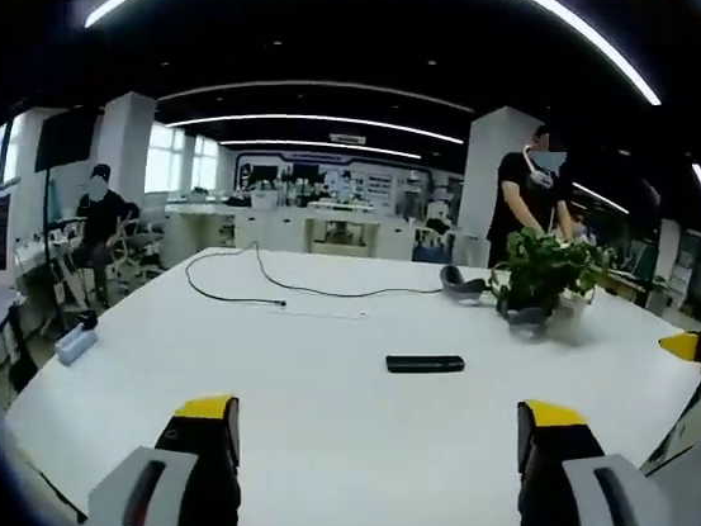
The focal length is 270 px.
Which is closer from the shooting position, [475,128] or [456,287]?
[456,287]

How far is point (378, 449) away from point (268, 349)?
280mm

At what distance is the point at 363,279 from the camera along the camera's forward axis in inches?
36.04

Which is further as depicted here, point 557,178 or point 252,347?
point 557,178

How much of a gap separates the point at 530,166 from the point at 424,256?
1.912 meters

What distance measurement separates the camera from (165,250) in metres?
2.534

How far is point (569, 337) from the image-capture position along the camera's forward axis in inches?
21.71

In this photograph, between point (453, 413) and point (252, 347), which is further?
point (252, 347)

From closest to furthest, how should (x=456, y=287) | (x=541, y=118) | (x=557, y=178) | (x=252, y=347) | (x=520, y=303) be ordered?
(x=252, y=347) → (x=520, y=303) → (x=456, y=287) → (x=557, y=178) → (x=541, y=118)

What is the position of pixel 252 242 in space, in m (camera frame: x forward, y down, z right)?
(2.691, -0.214, -1.032)

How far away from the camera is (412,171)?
4.337m

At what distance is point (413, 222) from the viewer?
289.6cm

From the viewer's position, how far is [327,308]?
671 millimetres

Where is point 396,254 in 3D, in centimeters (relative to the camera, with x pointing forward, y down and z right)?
(284.8, -9.5, 48.9)

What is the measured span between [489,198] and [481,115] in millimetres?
1346

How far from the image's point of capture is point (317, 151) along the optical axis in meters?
4.497

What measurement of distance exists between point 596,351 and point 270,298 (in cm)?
91.2

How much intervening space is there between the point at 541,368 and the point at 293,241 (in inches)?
99.88

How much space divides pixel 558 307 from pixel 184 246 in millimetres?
3417

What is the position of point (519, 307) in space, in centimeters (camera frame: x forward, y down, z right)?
(63.2, 12.3, 46.6)

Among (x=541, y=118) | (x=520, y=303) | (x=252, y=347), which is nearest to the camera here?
(x=252, y=347)

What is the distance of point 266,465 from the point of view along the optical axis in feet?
0.765

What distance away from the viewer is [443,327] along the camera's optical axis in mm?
612
